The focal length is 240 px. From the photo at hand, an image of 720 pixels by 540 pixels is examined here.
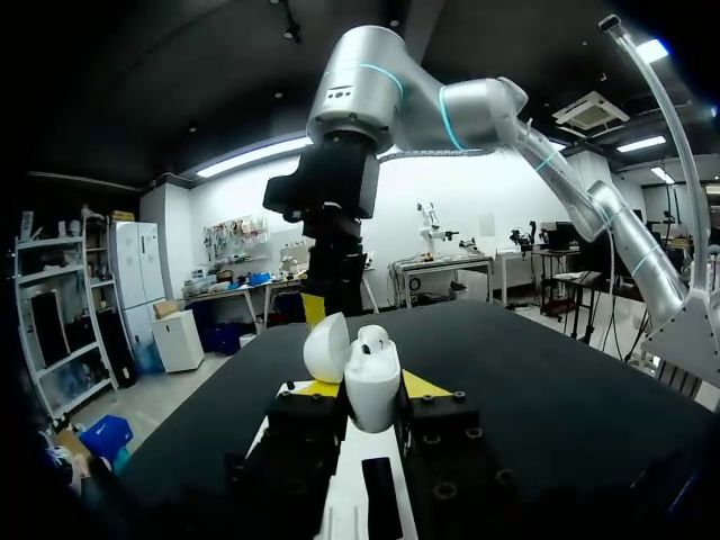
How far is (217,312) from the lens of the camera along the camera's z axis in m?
2.915

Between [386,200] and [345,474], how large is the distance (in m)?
3.132

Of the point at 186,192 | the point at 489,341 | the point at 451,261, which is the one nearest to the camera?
the point at 489,341

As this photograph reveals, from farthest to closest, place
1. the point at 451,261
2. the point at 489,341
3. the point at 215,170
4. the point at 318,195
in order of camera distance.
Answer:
the point at 215,170, the point at 451,261, the point at 489,341, the point at 318,195

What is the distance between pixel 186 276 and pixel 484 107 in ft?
12.959

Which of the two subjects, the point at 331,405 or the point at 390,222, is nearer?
the point at 331,405

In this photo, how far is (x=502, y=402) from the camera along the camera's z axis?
23.3 centimetres

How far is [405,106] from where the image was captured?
0.231 m

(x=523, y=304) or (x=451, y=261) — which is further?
(x=523, y=304)

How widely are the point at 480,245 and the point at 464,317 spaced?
239.1 cm

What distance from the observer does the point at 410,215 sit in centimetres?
304.1

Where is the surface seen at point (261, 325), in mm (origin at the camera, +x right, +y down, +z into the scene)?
(-1347, 497, 2526)

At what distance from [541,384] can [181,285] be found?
3.902 metres

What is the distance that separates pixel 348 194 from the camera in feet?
0.618

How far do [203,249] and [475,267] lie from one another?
3872mm

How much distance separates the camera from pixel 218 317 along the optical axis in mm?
2922

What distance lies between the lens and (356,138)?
192mm

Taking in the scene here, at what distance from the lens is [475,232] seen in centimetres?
305.0

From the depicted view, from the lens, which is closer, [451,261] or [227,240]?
[451,261]

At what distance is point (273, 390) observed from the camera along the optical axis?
1.061ft

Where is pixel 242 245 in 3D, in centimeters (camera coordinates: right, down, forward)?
(-191.9, -53.7, 298.9)

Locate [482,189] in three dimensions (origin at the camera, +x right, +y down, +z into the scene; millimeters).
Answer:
(1529, -1359, 3012)

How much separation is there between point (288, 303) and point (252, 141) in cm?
223.2
